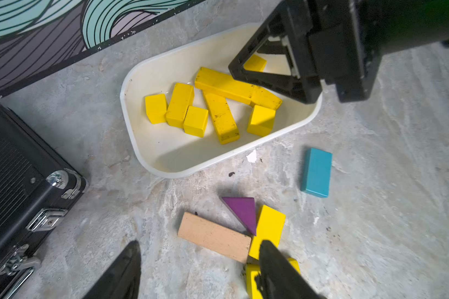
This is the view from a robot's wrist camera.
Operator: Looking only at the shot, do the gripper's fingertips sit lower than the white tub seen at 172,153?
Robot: yes
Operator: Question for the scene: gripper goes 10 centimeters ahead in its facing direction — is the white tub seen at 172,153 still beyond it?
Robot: yes
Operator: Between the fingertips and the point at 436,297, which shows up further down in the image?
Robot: the point at 436,297
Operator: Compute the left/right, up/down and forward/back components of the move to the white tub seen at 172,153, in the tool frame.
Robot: 4.0 centimeters to the left, then 5.2 centimeters down, then 17.9 centimeters forward
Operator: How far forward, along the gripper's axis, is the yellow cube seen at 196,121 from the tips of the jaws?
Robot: roughly 18.3 centimeters
